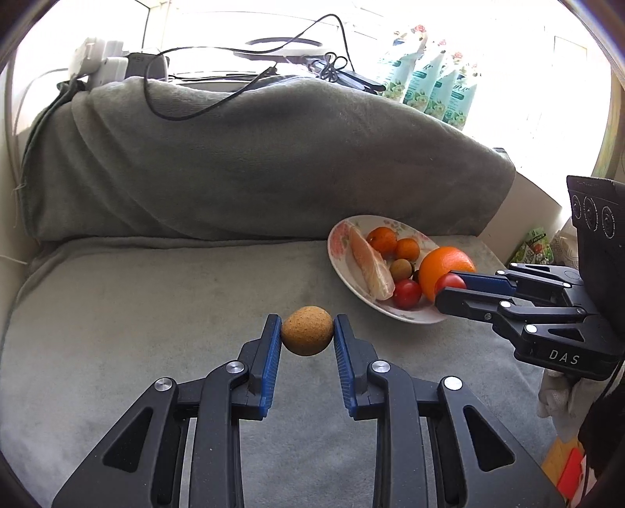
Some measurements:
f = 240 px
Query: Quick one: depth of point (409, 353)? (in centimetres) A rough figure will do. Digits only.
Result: 21
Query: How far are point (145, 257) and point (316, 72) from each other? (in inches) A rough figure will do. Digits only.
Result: 15
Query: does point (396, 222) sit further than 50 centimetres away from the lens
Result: No
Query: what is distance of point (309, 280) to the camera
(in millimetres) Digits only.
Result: 261
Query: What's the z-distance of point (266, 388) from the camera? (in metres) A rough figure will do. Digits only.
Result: 0.07
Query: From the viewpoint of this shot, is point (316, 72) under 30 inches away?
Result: Yes
